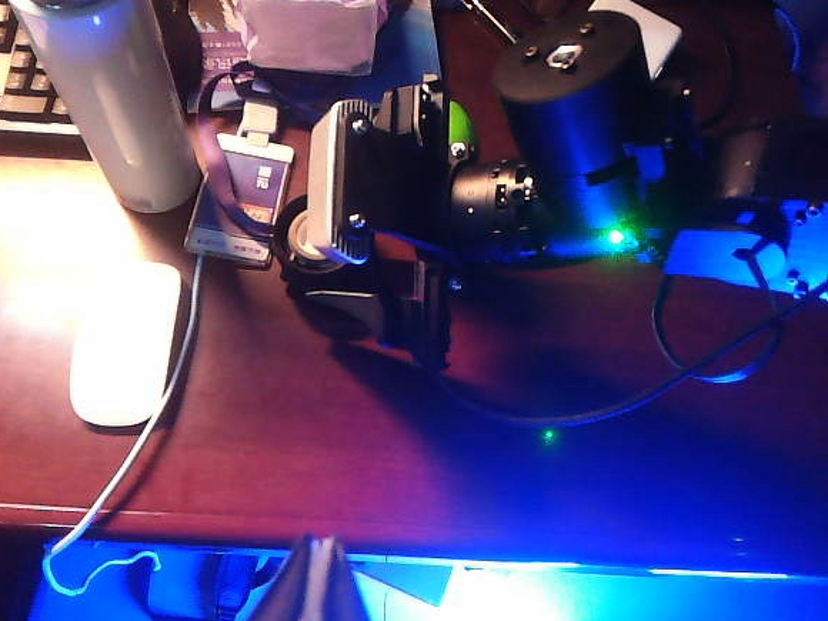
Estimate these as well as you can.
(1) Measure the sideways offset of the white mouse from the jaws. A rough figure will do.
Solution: Left by 0.16 m
